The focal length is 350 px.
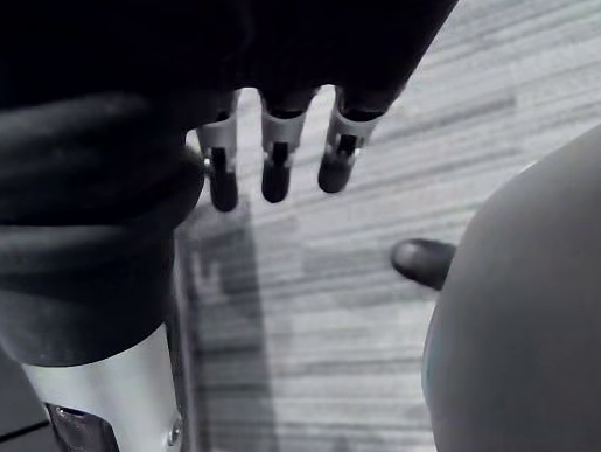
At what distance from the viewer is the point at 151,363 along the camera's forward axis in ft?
0.223

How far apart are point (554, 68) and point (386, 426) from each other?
0.580 m

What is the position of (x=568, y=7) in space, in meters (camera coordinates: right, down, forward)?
(0.377, -0.307, 0.557)

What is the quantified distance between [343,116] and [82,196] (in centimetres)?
8.8

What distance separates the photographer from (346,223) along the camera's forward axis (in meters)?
0.626

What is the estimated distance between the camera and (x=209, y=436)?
26.08 inches

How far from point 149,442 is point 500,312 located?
13.8cm

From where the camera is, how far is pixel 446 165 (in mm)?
581

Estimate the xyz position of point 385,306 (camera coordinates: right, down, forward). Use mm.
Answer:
(136, 130, 582)

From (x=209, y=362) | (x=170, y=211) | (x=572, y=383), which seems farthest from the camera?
(x=209, y=362)

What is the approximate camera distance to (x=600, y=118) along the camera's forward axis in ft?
1.719

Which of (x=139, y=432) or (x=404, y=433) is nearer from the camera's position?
(x=139, y=432)

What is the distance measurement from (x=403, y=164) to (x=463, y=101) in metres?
0.123

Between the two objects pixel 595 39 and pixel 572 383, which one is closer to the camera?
pixel 572 383

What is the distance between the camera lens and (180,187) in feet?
0.199

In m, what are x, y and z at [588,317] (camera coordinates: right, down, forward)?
(0.091, 0.029, 0.121)

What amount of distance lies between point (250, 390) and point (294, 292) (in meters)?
0.209

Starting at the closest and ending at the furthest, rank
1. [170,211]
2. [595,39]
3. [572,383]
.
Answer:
[170,211]
[572,383]
[595,39]

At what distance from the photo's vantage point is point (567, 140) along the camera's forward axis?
53.2 cm

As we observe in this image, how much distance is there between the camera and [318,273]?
632 mm

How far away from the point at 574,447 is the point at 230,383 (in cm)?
63.9

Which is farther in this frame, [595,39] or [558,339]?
[595,39]

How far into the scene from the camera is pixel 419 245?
57.2 centimetres
